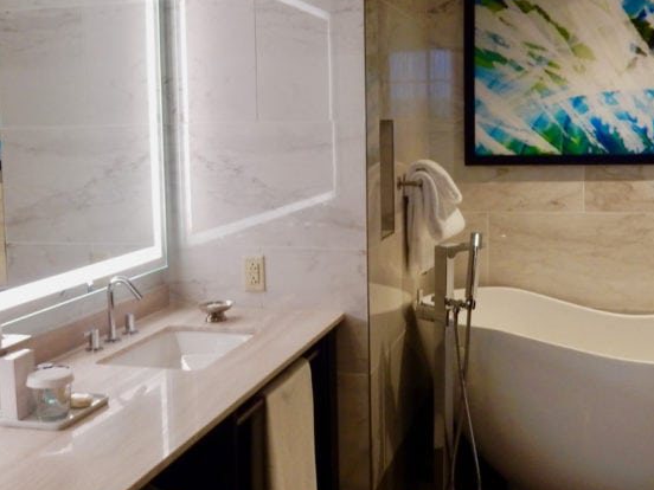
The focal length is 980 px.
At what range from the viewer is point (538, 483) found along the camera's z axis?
11.4 ft

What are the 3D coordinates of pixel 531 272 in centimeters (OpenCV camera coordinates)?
(87, 12, 419)

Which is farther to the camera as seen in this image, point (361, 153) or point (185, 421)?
point (361, 153)

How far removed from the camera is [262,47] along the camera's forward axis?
3.05m

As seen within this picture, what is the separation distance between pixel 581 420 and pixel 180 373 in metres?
1.49

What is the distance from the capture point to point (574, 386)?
325 cm

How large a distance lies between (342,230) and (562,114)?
144 centimetres

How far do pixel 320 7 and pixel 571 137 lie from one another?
1508 mm

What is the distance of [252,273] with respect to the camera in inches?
125

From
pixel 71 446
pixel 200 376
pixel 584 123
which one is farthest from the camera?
pixel 584 123

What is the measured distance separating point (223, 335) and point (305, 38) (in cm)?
94

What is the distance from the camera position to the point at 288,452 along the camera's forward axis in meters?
2.52

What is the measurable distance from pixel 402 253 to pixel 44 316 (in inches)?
55.2

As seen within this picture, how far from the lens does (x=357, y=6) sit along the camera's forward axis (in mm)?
2954

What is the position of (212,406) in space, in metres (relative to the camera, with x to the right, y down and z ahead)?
(-0.25, 0.35, 2.13)

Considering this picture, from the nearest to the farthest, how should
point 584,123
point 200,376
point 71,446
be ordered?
point 71,446
point 200,376
point 584,123

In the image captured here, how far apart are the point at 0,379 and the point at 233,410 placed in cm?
51

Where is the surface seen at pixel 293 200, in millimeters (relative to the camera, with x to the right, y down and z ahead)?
(-107, -141, 3095)

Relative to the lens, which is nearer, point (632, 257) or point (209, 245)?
point (209, 245)

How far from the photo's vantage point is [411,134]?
3.74m

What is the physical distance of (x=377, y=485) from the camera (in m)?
3.20

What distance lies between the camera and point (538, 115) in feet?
13.4

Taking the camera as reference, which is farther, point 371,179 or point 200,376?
point 371,179
